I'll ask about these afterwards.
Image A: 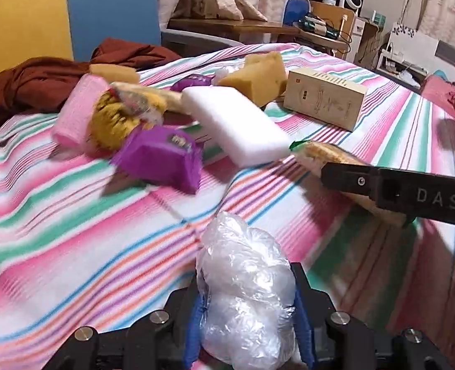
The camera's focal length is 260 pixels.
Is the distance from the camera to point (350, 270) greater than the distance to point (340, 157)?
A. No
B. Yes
A

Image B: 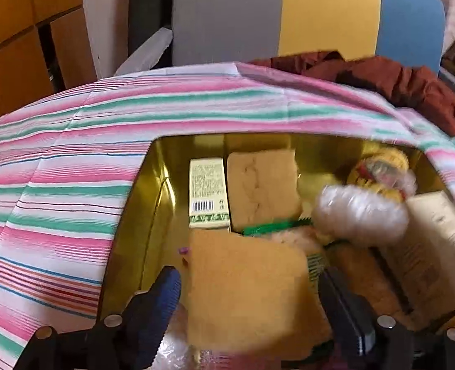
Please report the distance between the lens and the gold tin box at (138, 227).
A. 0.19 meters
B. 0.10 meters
A

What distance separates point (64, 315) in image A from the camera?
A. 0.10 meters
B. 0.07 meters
A

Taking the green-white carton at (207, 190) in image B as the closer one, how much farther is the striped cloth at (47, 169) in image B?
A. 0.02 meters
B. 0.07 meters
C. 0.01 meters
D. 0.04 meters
B

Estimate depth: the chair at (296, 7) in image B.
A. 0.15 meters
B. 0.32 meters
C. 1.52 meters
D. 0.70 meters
D

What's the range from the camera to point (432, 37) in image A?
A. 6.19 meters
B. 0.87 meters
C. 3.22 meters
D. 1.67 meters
D

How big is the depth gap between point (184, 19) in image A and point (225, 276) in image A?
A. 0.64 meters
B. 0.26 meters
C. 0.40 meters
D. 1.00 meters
D

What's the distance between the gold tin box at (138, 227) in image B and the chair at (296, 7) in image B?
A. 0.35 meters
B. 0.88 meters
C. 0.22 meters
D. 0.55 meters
B

